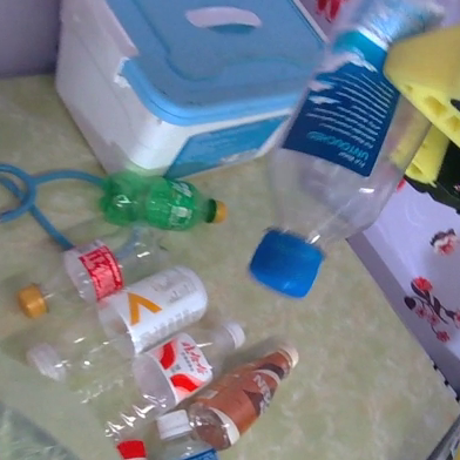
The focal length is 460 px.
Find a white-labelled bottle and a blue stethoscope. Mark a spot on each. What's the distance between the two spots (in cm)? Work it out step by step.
White-labelled bottle: at (153, 317), depth ≈ 45.3 cm
Blue stethoscope: at (17, 212), depth ≈ 49.6 cm
Difference in the image plane ≈ 18.8 cm
Depth difference = 49.6 − 45.3 = 4.3 cm
Straight-line distance = √(difference in the image plane² + depth difference²) = √(18.8² + 4.3²) = 19.3 cm
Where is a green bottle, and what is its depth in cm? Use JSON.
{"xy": [153, 201], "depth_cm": 52.2}
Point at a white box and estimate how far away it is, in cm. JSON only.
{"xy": [196, 70], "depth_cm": 46.2}
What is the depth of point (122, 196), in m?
0.51
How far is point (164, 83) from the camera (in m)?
0.43
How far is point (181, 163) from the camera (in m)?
0.57
